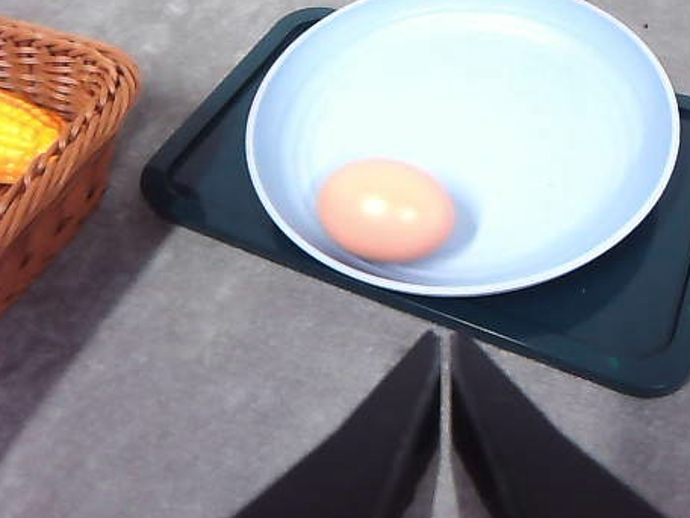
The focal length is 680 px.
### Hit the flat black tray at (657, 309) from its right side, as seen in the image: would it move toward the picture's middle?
yes

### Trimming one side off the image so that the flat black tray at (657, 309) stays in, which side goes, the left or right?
left

